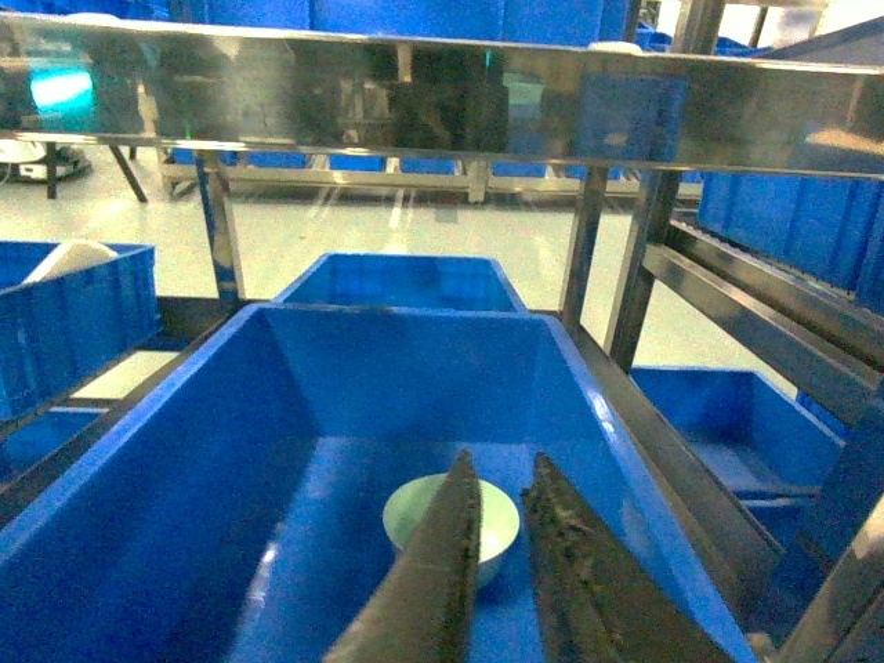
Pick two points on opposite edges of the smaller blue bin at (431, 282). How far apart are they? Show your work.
Actual span ≈ 33.1 cm
Endpoints: (298, 278), (510, 285)
Span in the image = √((510 − 298)² + (285 − 278)²) = 212 px
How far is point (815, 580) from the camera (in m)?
0.38
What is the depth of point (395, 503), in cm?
50.7
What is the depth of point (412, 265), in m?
1.07
